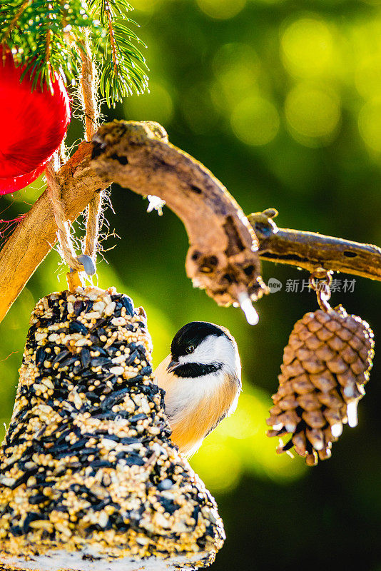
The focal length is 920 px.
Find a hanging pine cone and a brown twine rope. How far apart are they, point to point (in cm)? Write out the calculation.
Hanging pine cone: pixel (321, 381), depth ≈ 35.7 cm
Brown twine rope: pixel (54, 180), depth ≈ 40.3 cm
Difference across the image ≈ 13.8 cm
Depth difference = 40.3 - 35.7 = 4.6 cm
Straight-line distance = sqrt(difference across the image^2 + depth difference^2) = sqrt(13.8^2 + 4.6^2) = 14.5 cm
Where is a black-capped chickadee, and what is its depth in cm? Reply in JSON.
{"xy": [199, 382], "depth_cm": 50.2}
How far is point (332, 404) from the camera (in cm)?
35.5
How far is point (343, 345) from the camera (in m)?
0.358
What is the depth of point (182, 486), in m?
0.374
